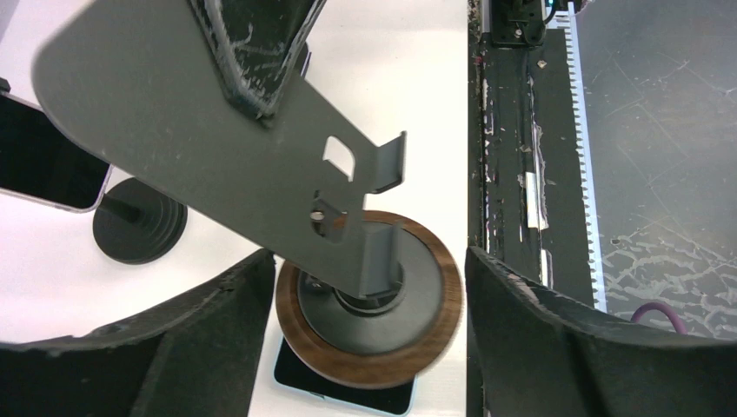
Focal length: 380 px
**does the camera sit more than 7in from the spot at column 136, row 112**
No

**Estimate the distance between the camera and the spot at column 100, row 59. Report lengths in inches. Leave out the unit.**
3.1

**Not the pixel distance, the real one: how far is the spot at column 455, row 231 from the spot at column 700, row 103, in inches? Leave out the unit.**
14.0

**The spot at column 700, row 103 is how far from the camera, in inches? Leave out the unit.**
18.5

